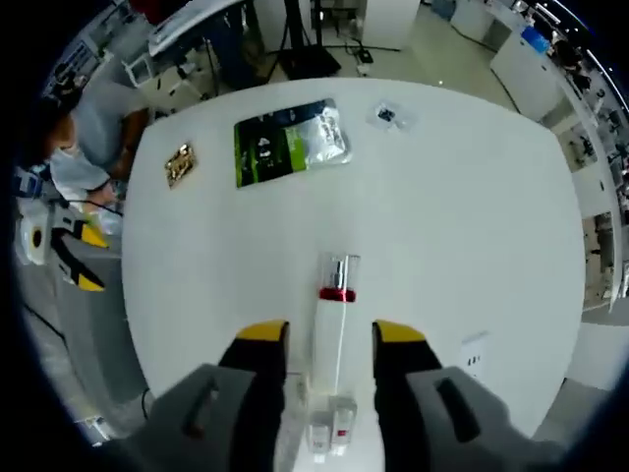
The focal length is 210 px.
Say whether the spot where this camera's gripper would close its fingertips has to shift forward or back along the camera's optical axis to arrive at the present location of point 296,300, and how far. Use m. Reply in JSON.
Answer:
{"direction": "forward", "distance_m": 0.103}

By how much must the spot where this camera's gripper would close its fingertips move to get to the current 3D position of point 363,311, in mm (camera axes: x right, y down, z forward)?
(30, 40, 101)

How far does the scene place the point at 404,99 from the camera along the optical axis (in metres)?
0.28

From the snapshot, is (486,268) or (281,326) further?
(486,268)

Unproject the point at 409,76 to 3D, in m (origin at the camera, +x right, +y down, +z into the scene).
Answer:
(0.658, -1.253, 1.230)

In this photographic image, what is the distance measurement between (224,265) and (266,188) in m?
0.11

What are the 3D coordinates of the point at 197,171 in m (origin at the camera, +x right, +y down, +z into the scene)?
(-0.199, -0.089, 0.257)

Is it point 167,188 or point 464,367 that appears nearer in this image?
point 464,367

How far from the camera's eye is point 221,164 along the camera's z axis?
25.8 cm

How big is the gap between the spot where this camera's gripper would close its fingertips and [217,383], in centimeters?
9.4

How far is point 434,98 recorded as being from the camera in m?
0.28

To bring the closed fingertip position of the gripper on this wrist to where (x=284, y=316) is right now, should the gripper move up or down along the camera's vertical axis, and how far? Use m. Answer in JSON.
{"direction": "down", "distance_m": 0.047}

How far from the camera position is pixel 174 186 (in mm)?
254

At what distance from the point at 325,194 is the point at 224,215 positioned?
0.446 ft

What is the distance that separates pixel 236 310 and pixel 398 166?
0.28 meters

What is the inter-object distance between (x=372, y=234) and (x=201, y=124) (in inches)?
13.07

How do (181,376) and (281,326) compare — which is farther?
(181,376)

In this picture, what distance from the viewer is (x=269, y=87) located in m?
0.28

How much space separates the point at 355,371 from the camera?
217mm

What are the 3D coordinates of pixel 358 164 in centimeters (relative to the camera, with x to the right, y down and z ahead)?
(3.9, -8.6, 25.7)

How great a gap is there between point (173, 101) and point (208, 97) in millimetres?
396

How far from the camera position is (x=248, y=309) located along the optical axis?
229 mm

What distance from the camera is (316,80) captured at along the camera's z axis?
11.20 inches

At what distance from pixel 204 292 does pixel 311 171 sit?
0.705 ft

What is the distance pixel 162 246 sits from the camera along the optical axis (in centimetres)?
24.0
